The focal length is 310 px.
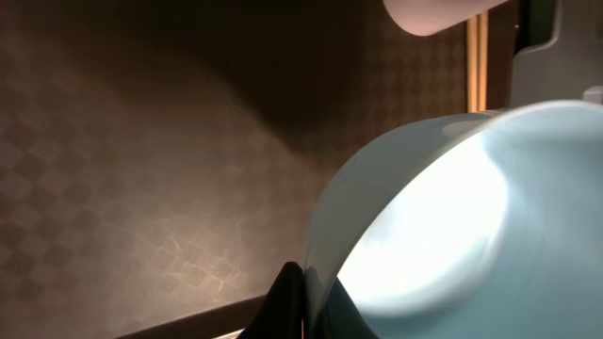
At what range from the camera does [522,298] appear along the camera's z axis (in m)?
0.127

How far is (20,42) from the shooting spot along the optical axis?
0.151 m

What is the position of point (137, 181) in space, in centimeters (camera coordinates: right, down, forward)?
(-10.0, 0.7, 18.3)

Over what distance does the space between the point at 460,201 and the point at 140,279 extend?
0.627ft

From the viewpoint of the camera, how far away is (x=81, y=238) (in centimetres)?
17.8

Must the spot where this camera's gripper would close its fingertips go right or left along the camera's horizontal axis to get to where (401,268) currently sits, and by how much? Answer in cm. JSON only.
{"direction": "right", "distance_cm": 4.2}

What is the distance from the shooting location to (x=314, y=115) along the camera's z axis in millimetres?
216

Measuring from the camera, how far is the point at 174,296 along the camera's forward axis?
205mm

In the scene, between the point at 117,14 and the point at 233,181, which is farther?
the point at 233,181

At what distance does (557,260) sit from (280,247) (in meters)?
0.161

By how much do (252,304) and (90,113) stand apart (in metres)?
0.165

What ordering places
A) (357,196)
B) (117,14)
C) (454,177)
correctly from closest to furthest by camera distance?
1. (357,196)
2. (454,177)
3. (117,14)

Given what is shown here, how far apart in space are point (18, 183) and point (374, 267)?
18.8cm

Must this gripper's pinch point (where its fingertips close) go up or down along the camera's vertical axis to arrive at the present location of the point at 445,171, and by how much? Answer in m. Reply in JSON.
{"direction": "up", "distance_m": 0.033}

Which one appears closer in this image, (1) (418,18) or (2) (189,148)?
(2) (189,148)

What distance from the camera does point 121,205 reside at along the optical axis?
18.2 centimetres

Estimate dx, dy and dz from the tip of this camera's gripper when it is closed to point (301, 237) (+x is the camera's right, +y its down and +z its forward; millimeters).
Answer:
(-1, 17, 137)

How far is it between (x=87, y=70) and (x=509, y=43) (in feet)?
1.046

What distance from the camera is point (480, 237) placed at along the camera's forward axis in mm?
133

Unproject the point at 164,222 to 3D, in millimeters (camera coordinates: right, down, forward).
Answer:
(-88, 33, 193)

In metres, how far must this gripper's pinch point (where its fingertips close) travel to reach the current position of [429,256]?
0.066

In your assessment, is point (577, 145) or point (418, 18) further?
point (418, 18)

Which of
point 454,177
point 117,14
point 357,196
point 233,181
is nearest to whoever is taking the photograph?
point 357,196

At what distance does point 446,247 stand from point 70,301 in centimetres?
21.3

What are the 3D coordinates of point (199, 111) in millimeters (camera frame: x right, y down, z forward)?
(-64, -36, 188)

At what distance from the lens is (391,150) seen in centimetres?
9.2

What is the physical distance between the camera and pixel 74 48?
0.523 ft
